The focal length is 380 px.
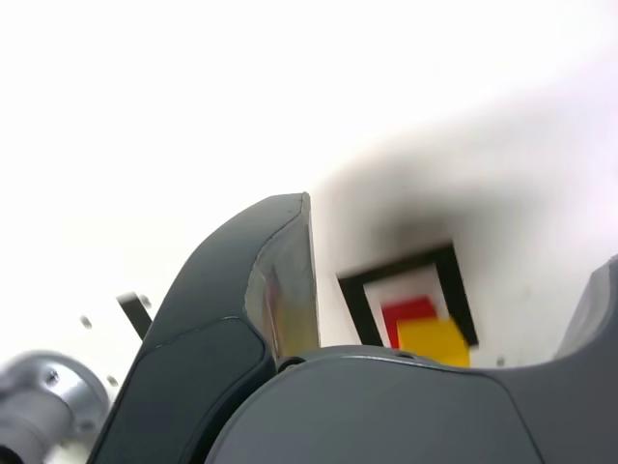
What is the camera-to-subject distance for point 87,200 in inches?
11.98

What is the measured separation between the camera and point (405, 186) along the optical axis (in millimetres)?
286

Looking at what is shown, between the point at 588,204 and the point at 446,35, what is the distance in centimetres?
16.6

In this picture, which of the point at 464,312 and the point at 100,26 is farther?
the point at 464,312

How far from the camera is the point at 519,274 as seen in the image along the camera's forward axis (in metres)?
0.30

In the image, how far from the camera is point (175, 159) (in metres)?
0.29

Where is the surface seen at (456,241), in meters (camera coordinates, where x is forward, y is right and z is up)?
(0.298, 0.119, -0.007)

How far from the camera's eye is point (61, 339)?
1.155 ft

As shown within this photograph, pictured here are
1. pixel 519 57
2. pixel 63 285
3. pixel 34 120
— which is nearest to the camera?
pixel 519 57

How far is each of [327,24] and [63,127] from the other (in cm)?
21.2

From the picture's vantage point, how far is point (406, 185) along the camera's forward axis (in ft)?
0.94

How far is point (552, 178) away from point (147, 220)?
31.6 cm

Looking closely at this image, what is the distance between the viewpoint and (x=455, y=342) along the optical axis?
272mm

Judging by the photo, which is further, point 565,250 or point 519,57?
point 565,250

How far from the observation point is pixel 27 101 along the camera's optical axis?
11.04 inches

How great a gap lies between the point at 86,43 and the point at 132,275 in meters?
0.18

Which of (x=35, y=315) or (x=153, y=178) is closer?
(x=153, y=178)

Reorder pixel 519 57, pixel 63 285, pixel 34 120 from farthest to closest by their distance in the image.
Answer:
pixel 63 285, pixel 34 120, pixel 519 57

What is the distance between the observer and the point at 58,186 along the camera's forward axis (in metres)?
0.30

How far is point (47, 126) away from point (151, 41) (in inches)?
4.18

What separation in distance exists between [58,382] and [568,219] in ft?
1.52

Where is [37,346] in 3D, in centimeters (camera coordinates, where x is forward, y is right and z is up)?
(35.6, -25.7, -10.9)

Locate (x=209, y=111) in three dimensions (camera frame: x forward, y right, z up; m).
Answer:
(0.276, -0.071, 0.089)
